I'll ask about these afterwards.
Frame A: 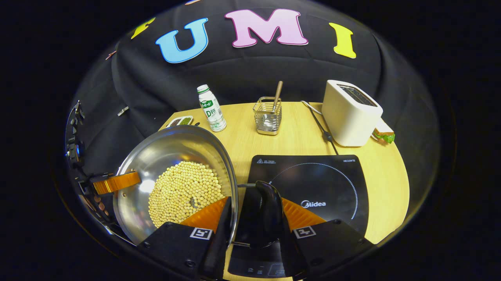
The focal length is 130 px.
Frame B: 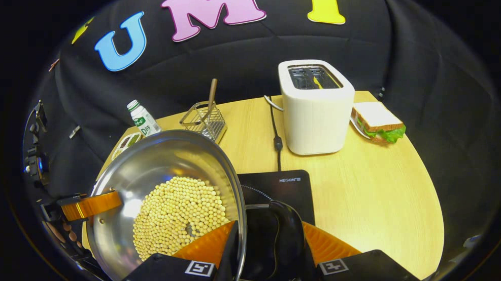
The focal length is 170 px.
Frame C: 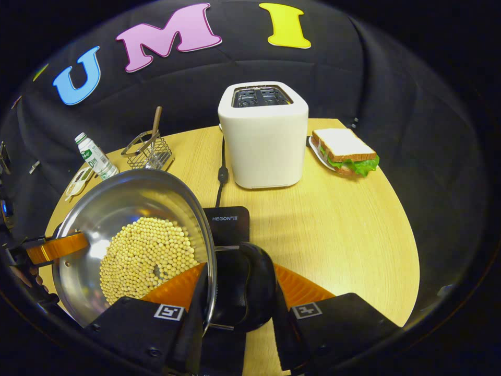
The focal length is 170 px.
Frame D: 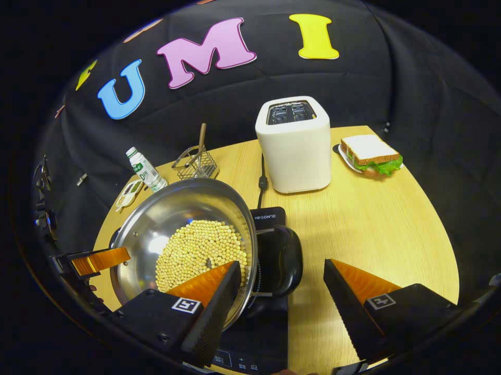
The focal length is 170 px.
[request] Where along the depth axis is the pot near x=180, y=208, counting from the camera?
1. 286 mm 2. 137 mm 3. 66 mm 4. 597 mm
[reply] 1.
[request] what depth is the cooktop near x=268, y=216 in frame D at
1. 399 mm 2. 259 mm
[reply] 2.
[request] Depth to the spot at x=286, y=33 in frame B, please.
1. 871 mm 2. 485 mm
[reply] 2.
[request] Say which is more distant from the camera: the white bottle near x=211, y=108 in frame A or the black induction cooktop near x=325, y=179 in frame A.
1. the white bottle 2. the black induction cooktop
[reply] 1.
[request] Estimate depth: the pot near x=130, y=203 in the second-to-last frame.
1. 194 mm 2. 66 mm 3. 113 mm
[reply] 1.
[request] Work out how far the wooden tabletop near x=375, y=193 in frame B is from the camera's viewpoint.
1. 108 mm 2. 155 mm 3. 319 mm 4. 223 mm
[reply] 4.
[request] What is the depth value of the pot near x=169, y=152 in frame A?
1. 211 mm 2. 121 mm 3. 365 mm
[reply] 1.
